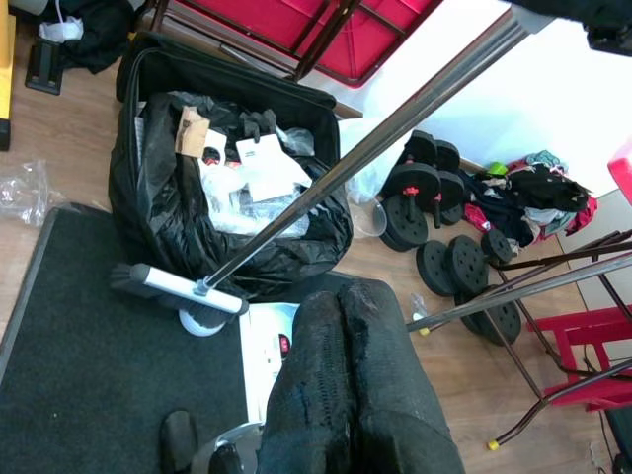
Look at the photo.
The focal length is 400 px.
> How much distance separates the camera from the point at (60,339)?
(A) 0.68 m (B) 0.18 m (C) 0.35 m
(A)
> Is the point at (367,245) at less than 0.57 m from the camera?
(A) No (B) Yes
(A)
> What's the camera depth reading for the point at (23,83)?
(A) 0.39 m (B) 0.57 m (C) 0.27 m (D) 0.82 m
(D)
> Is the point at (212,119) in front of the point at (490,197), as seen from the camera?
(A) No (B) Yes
(B)
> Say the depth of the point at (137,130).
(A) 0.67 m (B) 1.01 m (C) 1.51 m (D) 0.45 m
(A)
